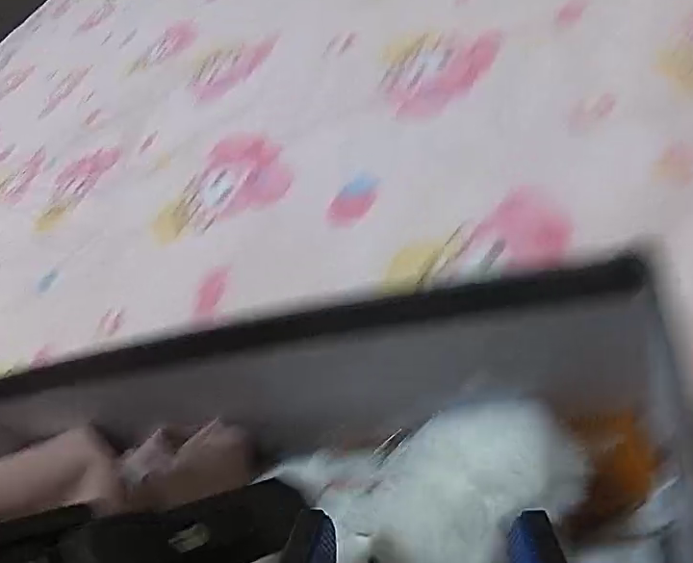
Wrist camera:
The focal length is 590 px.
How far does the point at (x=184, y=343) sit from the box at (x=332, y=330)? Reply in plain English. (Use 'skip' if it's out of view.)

Close to 0.05 m.

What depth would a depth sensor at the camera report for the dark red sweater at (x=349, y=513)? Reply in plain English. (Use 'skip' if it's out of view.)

skip

